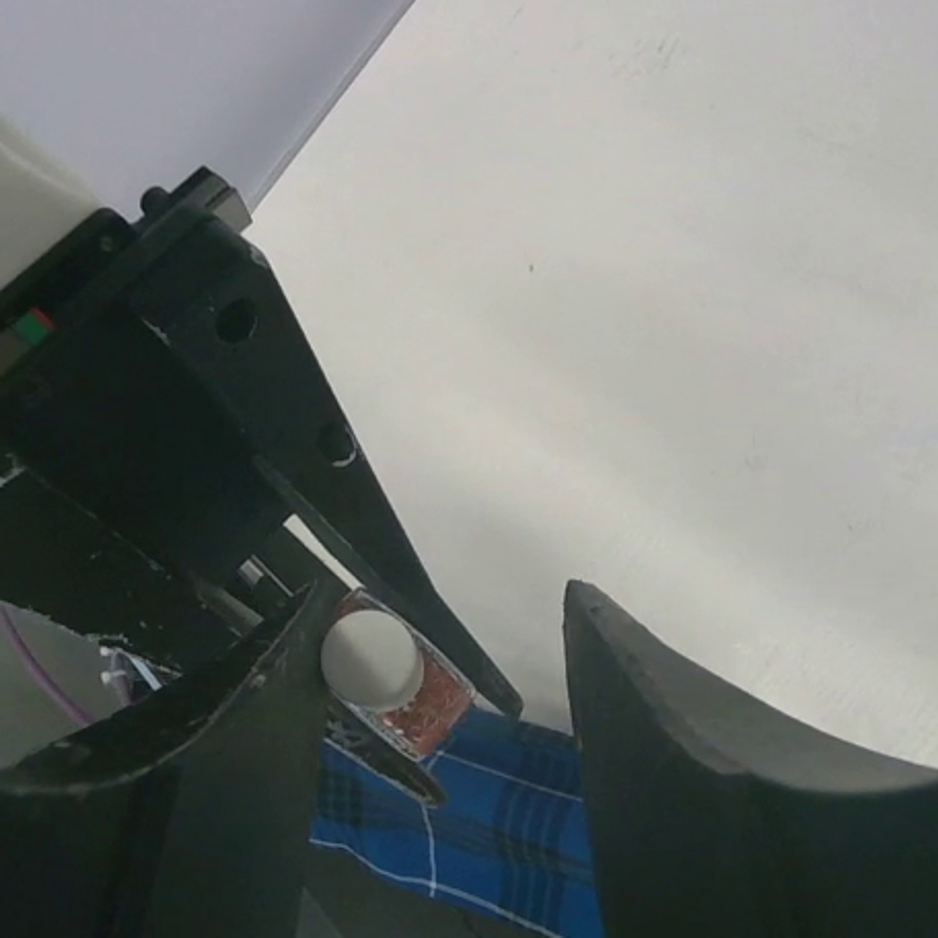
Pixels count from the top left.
Measured at the fingertips, my distance to the white cap @ (x=373, y=663) is 20 millimetres.
